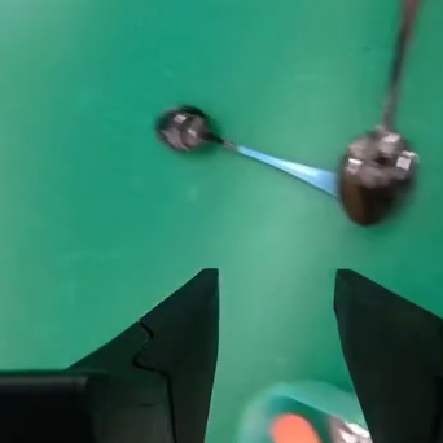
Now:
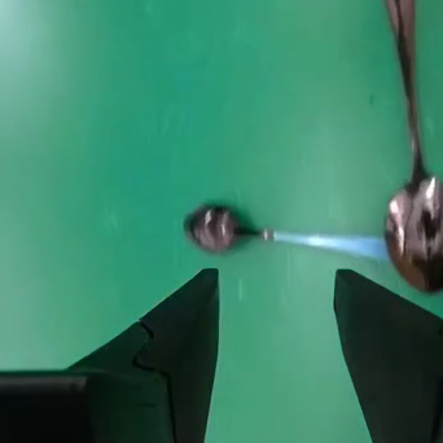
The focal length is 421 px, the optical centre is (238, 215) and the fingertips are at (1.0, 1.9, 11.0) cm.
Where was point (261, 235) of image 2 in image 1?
[226, 143]
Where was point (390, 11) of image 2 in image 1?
out of view
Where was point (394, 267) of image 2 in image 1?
[340, 200]
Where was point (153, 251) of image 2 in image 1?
[118, 138]
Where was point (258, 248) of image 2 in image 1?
[221, 154]
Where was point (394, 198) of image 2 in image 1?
[356, 142]
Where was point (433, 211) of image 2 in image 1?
[389, 163]
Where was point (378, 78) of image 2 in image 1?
[373, 31]
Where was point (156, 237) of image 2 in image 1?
[124, 127]
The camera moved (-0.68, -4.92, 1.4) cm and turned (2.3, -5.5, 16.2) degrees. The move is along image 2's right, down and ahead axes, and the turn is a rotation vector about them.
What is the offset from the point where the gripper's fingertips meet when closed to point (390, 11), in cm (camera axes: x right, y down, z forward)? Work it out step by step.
In image 1: out of view, so can't triangulate
Estimated depth ≈ 25.7 cm
Right of the camera ≈ 9.4 cm
Down from the camera ≈ -12.6 cm
Offset = (right, down, depth) - fingertips = (9.4, -12.6, 25.7) - (1.0, 1.9, 11.0) = (8.4, -14.5, 14.7) cm
Between the fingers? no
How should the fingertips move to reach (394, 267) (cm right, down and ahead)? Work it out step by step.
In image 1: (340, 200)
Lens distortion: small
With the camera's turn undone = (340, 200) rotated by (-2.3, 5.5, -16.2) degrees = (377, 182)
Shift in y = 182 - 267 = -85 px
Pixels from centre = 182 - 215 = -33 px
Depth = (focal length * move down - pixels from centre * move ahead) / shift = (421 * (-4.92) - (-33) * 1.4) / (-85) = (-2071.32 - (-46.2)) / (-85) = -2025.12 / (-85) = 23.8 cm
Right of the camera = (x - centre x) * depth / focal length = (394 - 238) * 23.8 / 421 = 8.8 cm
Down from the camera = (y - centre y) * depth / focal length = (267 - 215) * 23.8 / 421 = 2.9 cm
Offset = (right, down, depth) - fingertips = (8.8, 2.9, 23.8) - (1.0, 1.9, 11.0) = (7.8, 1.0, 12.8) cm
Between the fingers? no
